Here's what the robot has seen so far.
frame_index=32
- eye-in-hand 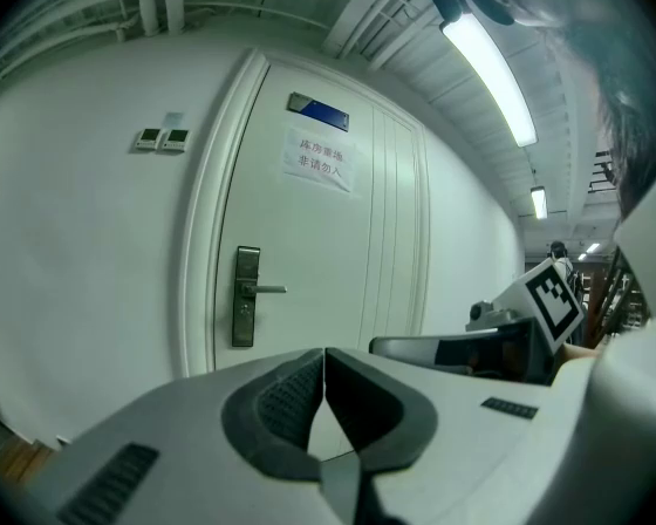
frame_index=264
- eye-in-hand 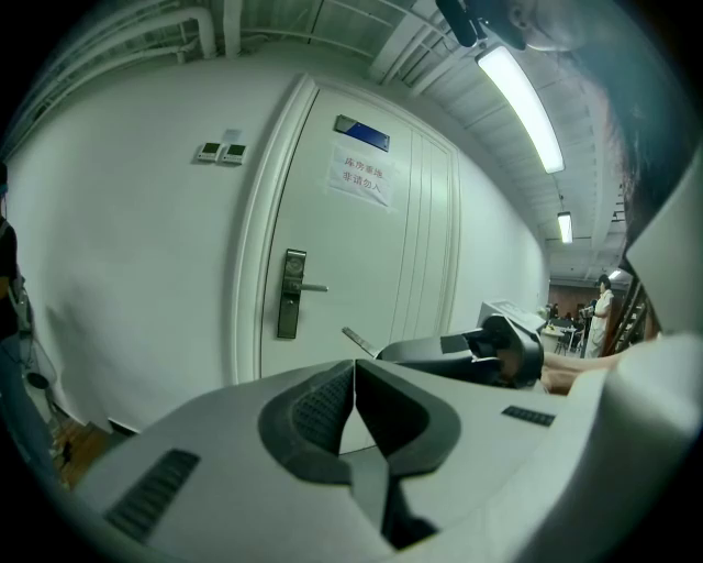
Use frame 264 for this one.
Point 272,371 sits 56.5cm from the camera.
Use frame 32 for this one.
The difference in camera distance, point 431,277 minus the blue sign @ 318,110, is 29.1cm.
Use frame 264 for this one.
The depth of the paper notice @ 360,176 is 65.9cm.
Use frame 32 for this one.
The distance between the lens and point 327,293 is 66.0cm.
